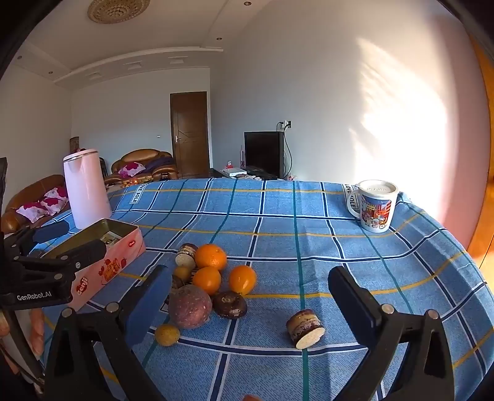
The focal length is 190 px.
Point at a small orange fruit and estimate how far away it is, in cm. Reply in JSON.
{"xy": [211, 255], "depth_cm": 25.4}
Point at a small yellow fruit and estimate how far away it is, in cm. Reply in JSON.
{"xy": [167, 334], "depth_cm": 14.8}
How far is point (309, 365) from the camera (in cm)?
12.9
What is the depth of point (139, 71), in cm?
279.5
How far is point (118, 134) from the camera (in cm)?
319.5
